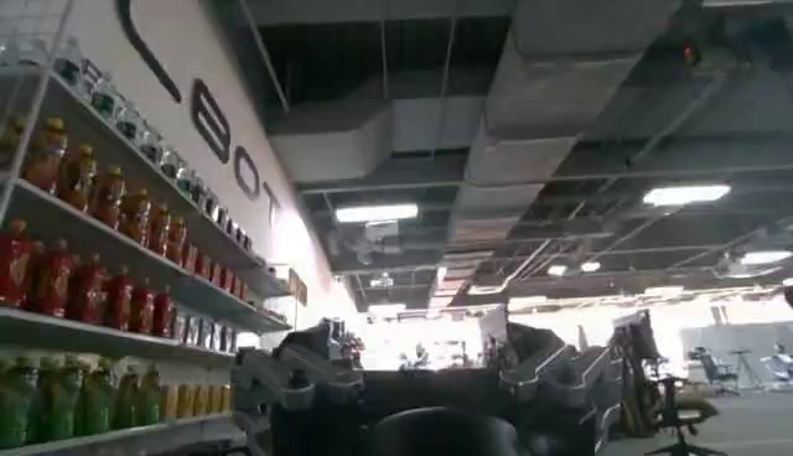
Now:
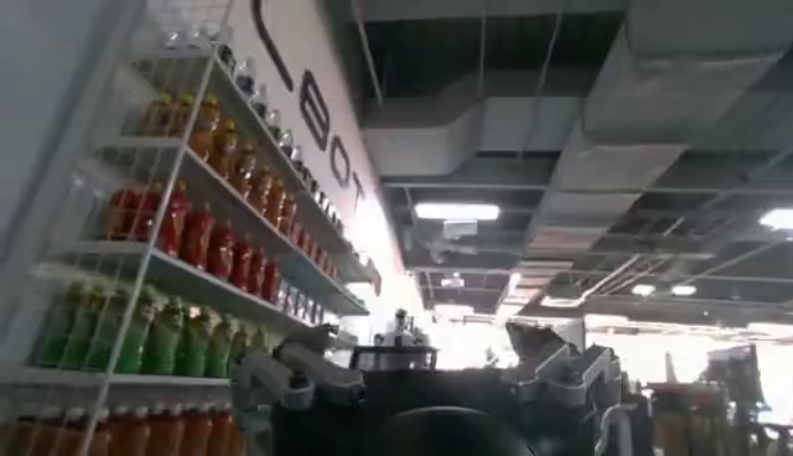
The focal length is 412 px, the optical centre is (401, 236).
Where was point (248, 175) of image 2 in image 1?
[118, 202]
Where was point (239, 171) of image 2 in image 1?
[107, 199]
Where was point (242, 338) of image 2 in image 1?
[133, 381]
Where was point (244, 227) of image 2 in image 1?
[120, 260]
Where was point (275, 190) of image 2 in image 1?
[156, 215]
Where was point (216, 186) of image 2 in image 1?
[71, 220]
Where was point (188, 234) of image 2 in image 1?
[38, 280]
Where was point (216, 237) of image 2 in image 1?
[81, 276]
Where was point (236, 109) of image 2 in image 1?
[93, 131]
